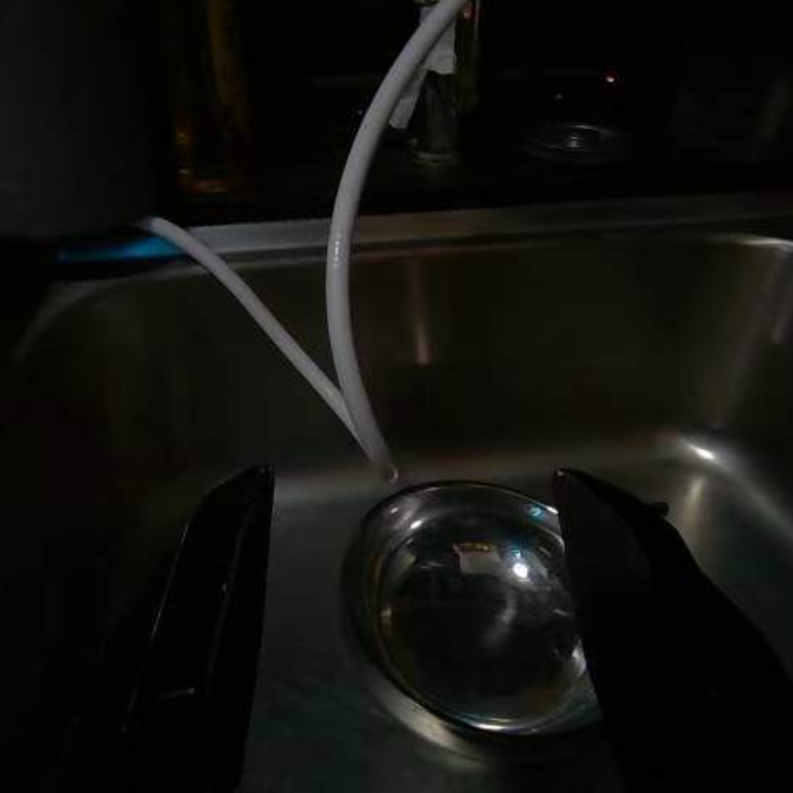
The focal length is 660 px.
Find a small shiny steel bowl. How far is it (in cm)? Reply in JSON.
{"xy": [453, 577], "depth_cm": 39.3}
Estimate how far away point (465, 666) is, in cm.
35.7
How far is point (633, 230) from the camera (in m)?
0.43
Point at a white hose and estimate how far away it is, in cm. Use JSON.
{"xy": [354, 174], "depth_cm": 30.2}
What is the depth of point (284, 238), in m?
0.42
